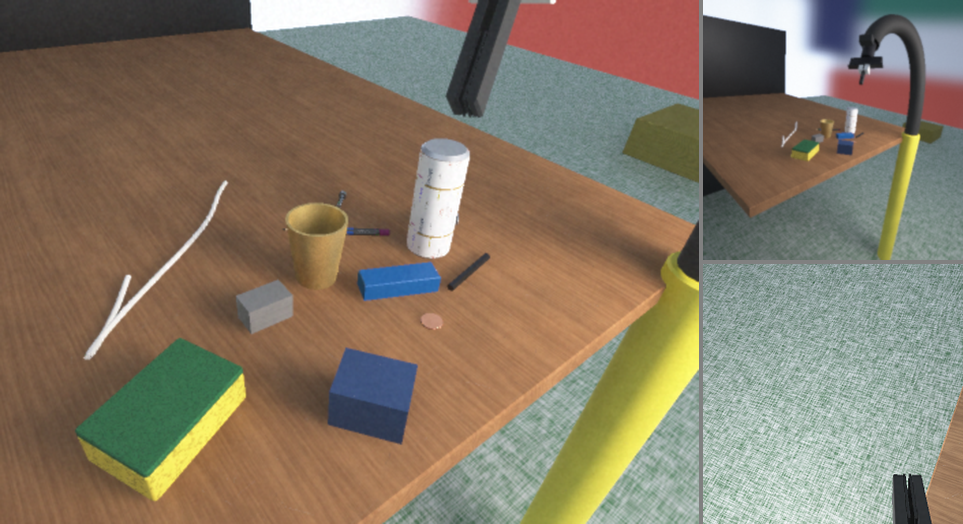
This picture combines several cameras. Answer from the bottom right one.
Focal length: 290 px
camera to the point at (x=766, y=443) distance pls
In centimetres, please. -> Maybe 147.0 cm.
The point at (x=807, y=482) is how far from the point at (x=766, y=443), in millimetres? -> Just about 299 mm.
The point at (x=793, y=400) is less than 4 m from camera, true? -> Yep
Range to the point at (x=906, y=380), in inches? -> Its depth is about 56.1 in.
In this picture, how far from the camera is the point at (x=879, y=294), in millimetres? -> Roughly 1746 mm from the viewpoint.
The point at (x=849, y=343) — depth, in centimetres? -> 163.0 cm from the camera.
